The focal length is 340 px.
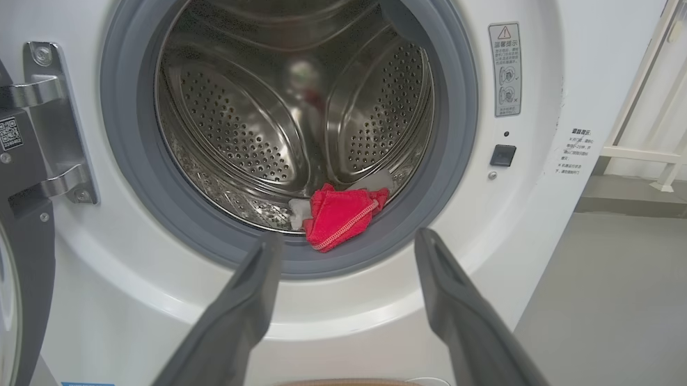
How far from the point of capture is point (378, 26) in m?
0.51

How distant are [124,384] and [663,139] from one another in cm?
179.4

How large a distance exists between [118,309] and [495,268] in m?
0.41

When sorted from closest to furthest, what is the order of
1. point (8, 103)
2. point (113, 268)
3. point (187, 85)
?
point (8, 103)
point (113, 268)
point (187, 85)

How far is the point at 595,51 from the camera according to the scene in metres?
0.27

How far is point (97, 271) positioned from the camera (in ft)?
1.08

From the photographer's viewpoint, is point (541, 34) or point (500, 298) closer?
point (541, 34)

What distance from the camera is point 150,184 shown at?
31.0cm

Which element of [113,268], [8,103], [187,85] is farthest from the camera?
[187,85]

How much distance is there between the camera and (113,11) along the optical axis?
23.9cm

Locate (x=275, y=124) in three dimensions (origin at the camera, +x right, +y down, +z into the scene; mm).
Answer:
(-127, -128, 629)

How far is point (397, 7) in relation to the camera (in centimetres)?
27.8

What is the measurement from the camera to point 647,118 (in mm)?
1224

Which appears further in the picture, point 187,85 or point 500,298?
point 187,85

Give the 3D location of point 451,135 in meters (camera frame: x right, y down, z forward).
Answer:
(0.102, -0.054, 0.315)

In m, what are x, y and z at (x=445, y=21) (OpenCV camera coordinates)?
(0.082, -0.137, 0.263)

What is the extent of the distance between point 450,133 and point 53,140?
1.111ft

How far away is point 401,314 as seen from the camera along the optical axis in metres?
0.40

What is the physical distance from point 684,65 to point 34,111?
1.71 metres

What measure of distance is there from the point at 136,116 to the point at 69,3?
9.0cm

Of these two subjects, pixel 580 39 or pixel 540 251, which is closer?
pixel 580 39

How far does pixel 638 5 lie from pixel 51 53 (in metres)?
0.46

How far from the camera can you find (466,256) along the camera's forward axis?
383 millimetres
